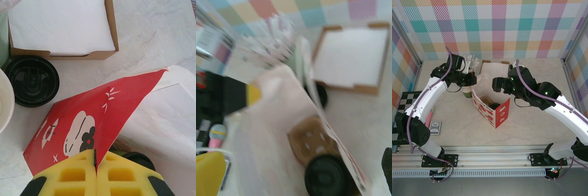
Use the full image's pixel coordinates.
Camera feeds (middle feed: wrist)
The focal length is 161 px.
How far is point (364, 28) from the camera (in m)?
0.498
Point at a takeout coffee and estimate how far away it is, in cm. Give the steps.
Pixel: (326, 179)
Endpoints: (305, 175), (348, 175)
Size in the image = 348 - 305 = 43 px
Actual size ≈ 7.7 cm
Distance = focal length * actual size / size in the image = 161 * 7.7 / 43 = 28.8 cm
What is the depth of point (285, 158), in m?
0.338
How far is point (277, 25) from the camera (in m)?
0.405
